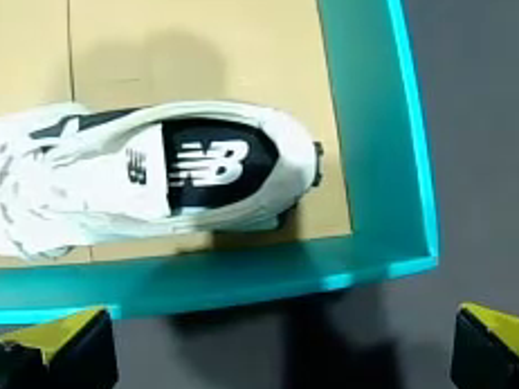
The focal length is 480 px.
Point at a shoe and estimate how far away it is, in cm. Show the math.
Location: (52, 178)
Edge pixels: (111, 113), (127, 238)
Span in pixels = √((127 − 111)² + (238 − 113)²) = 126 px
True span ≈ 7.4 cm
Distance = focal length × true span ÷ span in pixels = 480 × 7.4 ÷ 126 = 28.2 cm
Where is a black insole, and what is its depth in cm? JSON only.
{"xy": [216, 160], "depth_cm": 31.5}
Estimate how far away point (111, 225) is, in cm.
26.8
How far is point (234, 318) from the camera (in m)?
0.364
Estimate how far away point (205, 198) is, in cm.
31.7
